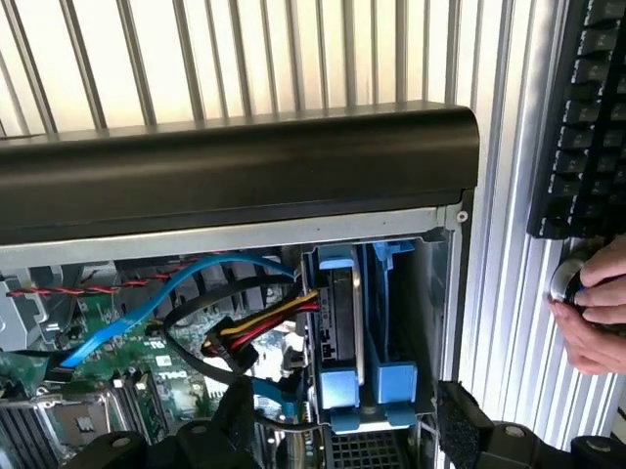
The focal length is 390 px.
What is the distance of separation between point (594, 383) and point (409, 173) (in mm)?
443

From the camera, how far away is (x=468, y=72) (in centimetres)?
30.2

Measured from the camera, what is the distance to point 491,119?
0.317 metres

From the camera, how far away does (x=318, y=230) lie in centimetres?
16.3

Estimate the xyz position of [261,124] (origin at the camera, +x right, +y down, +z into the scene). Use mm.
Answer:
(-21, -47, 157)

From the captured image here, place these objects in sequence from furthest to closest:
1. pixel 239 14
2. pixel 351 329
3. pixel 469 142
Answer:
pixel 239 14
pixel 351 329
pixel 469 142

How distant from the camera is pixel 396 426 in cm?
21.7

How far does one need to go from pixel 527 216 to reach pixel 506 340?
14.0cm

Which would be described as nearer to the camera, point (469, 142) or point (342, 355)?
point (469, 142)

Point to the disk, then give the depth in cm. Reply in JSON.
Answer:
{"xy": [336, 331], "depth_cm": 20.4}

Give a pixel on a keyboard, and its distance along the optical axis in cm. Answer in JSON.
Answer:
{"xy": [587, 108], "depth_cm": 28.2}

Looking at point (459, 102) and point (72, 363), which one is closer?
point (72, 363)

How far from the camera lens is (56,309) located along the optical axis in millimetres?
189

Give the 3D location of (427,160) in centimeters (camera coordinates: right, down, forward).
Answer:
(4.6, -3.1, 15.3)

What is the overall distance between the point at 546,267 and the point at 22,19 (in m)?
0.485

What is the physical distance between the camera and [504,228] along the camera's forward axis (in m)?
0.355

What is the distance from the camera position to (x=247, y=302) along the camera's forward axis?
26.0 centimetres

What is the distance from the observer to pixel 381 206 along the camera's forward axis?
0.160 meters

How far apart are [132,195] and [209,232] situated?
33 millimetres
